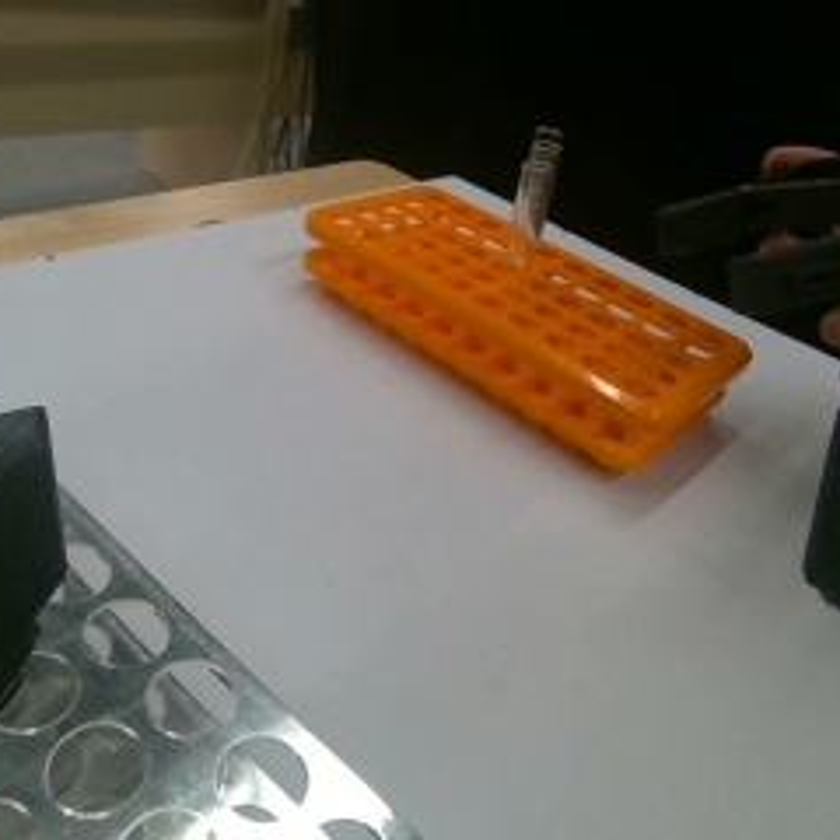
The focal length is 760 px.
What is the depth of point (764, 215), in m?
0.357
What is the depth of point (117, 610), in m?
0.179
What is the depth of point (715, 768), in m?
0.257
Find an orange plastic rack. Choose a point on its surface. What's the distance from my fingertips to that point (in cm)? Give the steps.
Where the fingertips would meet: at (418, 470), depth ≈ 11.4 cm
Orange plastic rack: at (607, 365), depth ≈ 37.4 cm
Ahead = object depth − fingertip depth = 37.4 − 11.4 = 26.0 cm
Right of the fingertips ≈ 11.5 cm
Down from the fingertips ≈ -3.4 cm
Straight-line distance = √(ahead² + right² + down²) = √(26.0² + 11.5² + (-3.4)²) = 28.6 cm
